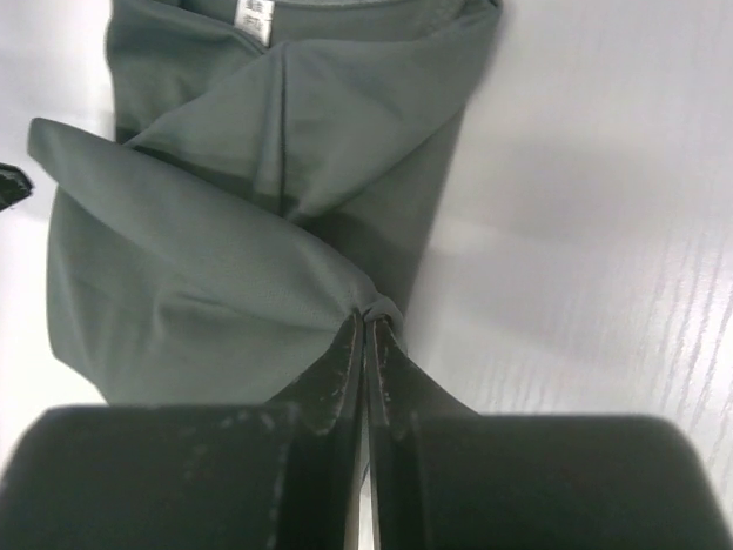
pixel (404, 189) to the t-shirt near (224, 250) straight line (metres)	0.076
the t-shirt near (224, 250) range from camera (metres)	0.184
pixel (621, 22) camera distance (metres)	0.141
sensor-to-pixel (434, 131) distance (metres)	0.163
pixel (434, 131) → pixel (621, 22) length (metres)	0.065
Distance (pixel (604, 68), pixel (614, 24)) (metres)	0.013
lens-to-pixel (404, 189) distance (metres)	0.176
